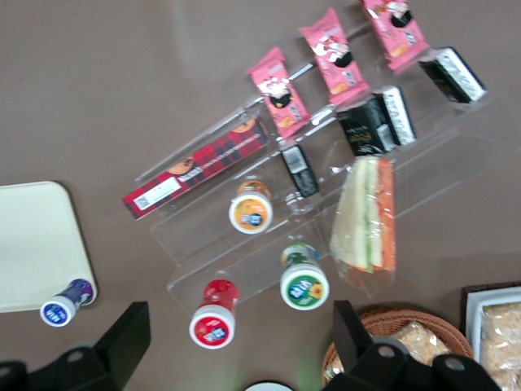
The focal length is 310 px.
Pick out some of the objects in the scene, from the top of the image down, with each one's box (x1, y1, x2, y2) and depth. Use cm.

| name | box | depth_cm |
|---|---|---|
| pink snack packet | [361, 0, 429, 72] | 43.9 |
| pink snack packet | [300, 7, 370, 106] | 45.8 |
| clear acrylic display stand | [137, 25, 521, 314] | 54.1 |
| pink snack packet | [247, 47, 311, 139] | 45.8 |
| small black box | [419, 47, 486, 103] | 38.3 |
| small black box | [373, 86, 416, 146] | 39.0 |
| small black box | [337, 97, 396, 156] | 40.3 |
| small black box | [281, 144, 319, 198] | 41.9 |
| plastic wrapped food | [330, 156, 396, 273] | 34.5 |
| white tray | [0, 182, 96, 313] | 62.5 |
| white tray | [466, 287, 521, 362] | 58.5 |
| plastic wrapped food | [482, 302, 521, 343] | 57.6 |
| packaged sandwich | [479, 302, 521, 390] | 58.7 |
| brown wicker basket | [322, 309, 474, 385] | 60.9 |
| plastic wrapped food | [392, 322, 451, 366] | 59.9 |
| plastic wrapped food | [480, 340, 521, 372] | 59.5 |

